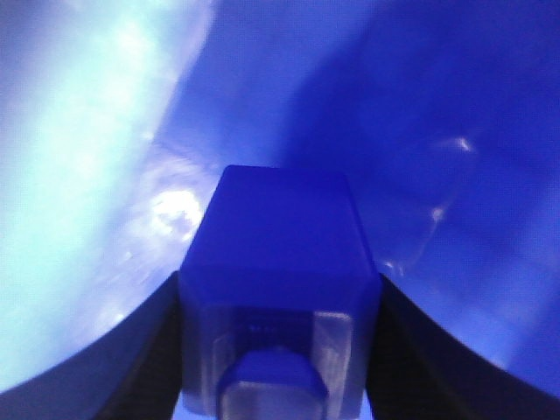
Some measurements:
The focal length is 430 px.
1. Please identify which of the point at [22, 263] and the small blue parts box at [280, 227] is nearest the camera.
the small blue parts box at [280, 227]
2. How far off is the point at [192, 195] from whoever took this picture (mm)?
196 mm
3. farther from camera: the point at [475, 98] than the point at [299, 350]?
yes
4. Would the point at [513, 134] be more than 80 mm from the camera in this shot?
yes
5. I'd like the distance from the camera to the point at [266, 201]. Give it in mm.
121 mm
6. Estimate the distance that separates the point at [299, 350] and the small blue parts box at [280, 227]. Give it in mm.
32 mm
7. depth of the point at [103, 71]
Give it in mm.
192 mm
